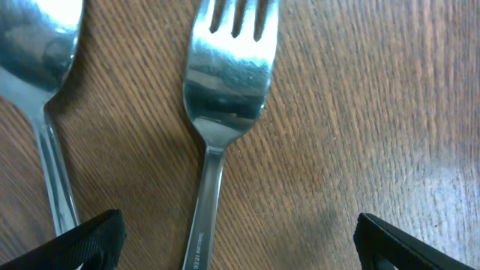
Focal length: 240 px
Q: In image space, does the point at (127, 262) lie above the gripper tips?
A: No.
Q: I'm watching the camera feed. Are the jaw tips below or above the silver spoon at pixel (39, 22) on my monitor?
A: In the camera image, the jaw tips are below the silver spoon at pixel (39, 22).
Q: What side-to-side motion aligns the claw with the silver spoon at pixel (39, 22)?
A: Something like 63 mm left.
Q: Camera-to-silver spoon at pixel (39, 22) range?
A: Close to 76 mm.
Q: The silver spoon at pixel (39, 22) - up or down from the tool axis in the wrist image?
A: Go up.
